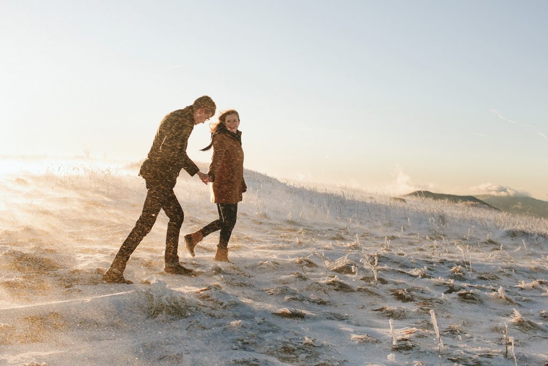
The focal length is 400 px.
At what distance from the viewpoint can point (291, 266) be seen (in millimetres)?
5000

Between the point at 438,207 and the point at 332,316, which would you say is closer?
the point at 332,316

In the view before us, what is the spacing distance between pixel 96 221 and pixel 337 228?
5.71m

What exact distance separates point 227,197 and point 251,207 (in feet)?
20.2

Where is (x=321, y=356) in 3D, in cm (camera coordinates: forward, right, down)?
(251, 30, 108)

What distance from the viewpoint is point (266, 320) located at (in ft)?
10.0

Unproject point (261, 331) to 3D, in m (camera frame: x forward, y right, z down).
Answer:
(2.83, -0.09, 1.05)

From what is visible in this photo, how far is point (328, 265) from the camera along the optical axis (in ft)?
16.9

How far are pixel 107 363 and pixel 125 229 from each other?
505 cm

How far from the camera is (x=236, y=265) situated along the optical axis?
16.0ft

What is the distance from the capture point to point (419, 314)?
3.55 m

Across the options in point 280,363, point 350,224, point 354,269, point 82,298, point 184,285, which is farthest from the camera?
point 350,224

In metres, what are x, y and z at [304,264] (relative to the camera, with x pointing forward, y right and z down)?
(5.07, 0.38, 1.04)

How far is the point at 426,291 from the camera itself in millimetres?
4359

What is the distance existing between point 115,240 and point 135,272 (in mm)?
2129

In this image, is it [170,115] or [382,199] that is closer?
[170,115]

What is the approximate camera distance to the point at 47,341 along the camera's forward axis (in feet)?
7.84

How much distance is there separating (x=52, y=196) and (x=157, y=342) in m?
7.43

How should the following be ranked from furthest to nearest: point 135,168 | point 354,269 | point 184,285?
point 135,168 > point 354,269 > point 184,285

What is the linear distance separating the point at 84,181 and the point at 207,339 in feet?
29.9

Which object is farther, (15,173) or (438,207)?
(438,207)

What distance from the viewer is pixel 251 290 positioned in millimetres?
3957

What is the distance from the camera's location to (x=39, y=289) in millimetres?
3369
